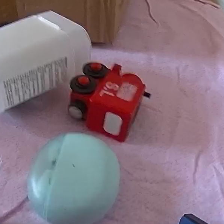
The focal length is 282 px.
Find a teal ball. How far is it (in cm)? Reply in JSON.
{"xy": [73, 179], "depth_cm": 14.5}
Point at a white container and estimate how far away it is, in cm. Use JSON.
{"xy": [23, 64], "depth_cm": 17.3}
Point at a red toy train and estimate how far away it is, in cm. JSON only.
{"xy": [108, 101], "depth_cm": 17.7}
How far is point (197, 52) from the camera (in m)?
0.272
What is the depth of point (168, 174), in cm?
17.5
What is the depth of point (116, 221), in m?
0.154
